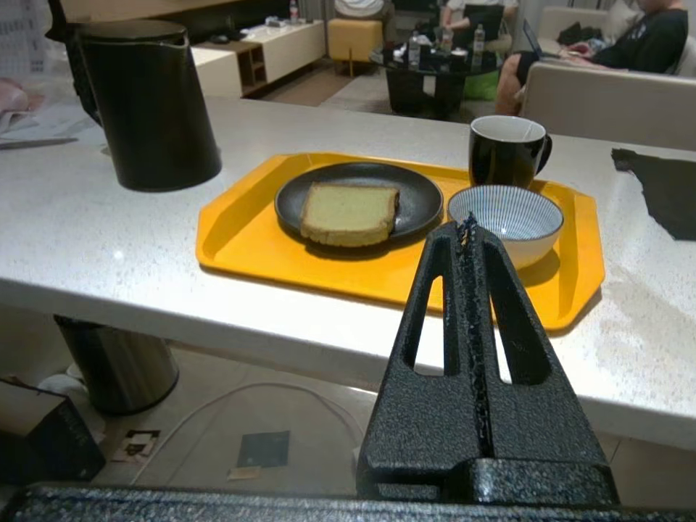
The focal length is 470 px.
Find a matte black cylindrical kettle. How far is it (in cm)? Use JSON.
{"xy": [138, 60], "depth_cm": 53.1}
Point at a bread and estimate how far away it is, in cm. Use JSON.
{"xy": [347, 212], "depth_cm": 52.8}
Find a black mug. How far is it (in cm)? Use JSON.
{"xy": [509, 140], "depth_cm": 57.3}
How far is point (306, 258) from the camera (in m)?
0.50
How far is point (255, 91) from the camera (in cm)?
352.7
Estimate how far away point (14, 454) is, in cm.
103.4
